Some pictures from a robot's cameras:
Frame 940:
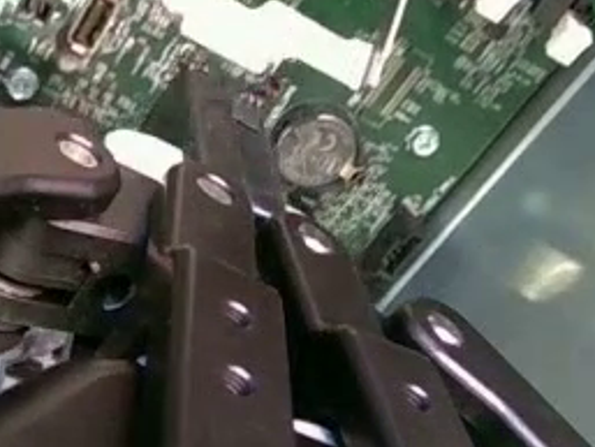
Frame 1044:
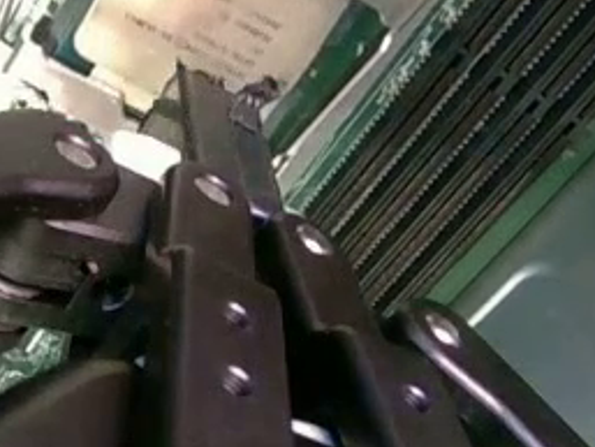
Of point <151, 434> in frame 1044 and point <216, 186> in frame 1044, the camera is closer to point <151, 434> in frame 1044.
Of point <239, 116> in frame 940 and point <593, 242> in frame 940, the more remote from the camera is point <593, 242> in frame 940.
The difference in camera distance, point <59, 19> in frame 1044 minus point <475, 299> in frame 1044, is -54 mm.
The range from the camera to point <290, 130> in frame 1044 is 196 mm.
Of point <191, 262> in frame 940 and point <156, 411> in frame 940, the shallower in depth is point <156, 411> in frame 940.
